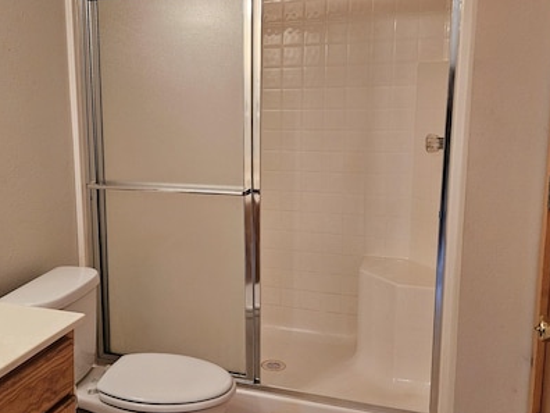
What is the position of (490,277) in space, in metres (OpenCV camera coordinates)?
(0.66, 0.22, 1.87)

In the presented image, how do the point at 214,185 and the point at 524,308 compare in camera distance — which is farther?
the point at 214,185

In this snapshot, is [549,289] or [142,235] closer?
[549,289]

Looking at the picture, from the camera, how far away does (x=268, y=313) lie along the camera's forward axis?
3211 mm

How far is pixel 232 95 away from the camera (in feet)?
7.23

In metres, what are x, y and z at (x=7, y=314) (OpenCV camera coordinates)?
(-0.67, 0.27, 1.38)

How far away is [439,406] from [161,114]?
1.52m

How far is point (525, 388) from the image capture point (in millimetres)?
1904

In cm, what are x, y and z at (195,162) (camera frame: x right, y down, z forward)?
(-33, -18, 231)

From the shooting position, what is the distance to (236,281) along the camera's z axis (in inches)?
93.7

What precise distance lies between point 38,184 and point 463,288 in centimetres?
152

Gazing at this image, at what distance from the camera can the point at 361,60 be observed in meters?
2.84

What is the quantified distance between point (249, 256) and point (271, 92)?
105cm

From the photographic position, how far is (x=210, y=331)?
246 centimetres

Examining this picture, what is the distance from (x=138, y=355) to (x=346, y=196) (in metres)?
1.39

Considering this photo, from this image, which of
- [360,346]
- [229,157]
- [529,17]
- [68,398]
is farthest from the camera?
[360,346]

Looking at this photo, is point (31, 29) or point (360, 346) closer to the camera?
point (31, 29)

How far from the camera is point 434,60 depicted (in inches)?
108

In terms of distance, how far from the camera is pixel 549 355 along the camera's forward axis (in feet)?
5.33

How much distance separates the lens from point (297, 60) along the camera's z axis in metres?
2.92

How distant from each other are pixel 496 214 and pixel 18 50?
1664 millimetres

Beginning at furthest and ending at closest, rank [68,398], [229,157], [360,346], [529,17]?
[360,346] → [229,157] → [529,17] → [68,398]

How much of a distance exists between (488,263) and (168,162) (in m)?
1.24
